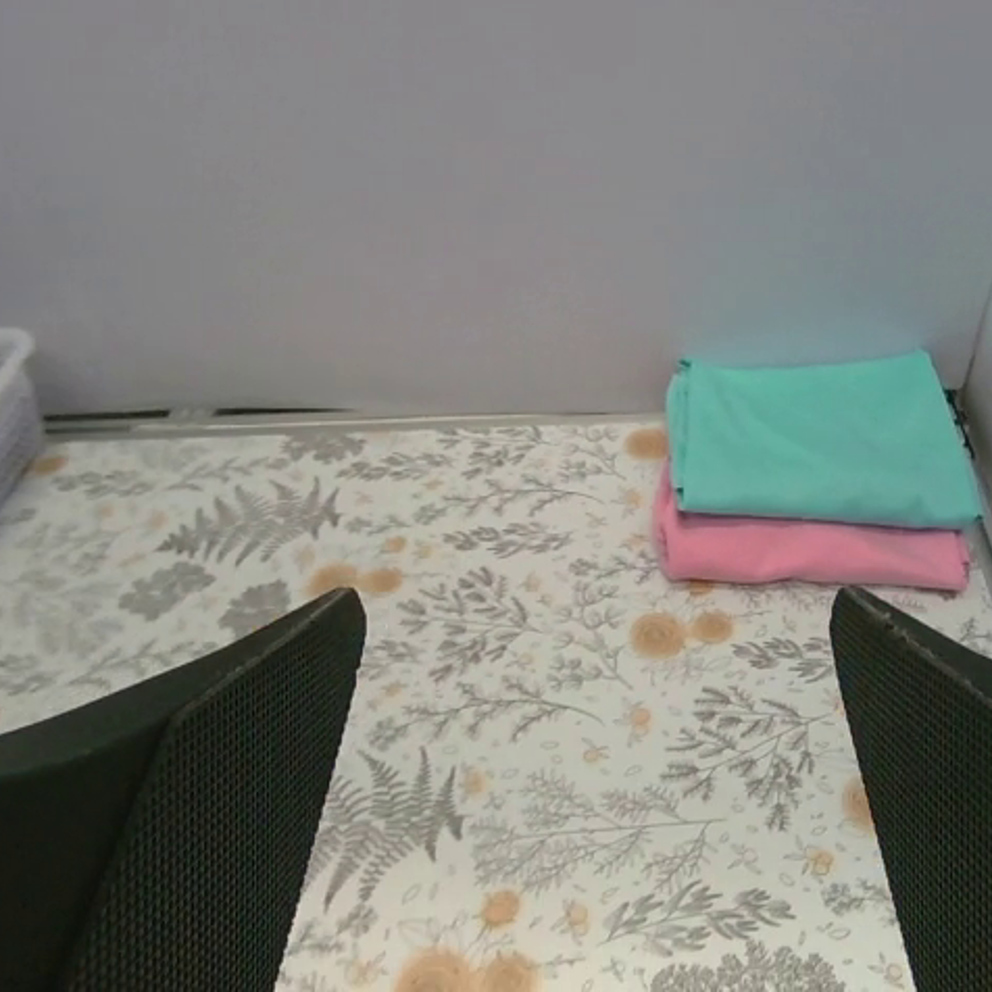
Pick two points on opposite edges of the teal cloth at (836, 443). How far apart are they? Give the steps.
Actual size: about 23.1 cm
Edge pixels: (671, 450), (960, 439)
Size in the image = sqrt((960 - 671)^2 + (450 - 439)^2) = 289 px
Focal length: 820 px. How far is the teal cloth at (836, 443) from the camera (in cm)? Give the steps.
Distance from the camera = focal length * actual size / size in the image = 820 * 23.1 / 289 = 65.5 cm
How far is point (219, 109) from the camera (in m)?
0.602
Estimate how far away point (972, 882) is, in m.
0.093
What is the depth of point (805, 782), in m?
0.510
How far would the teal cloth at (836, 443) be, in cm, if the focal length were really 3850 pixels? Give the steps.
Distance from the camera = focal length * actual size / size in the image = 3850 * 23.1 / 289 = 307.7 cm
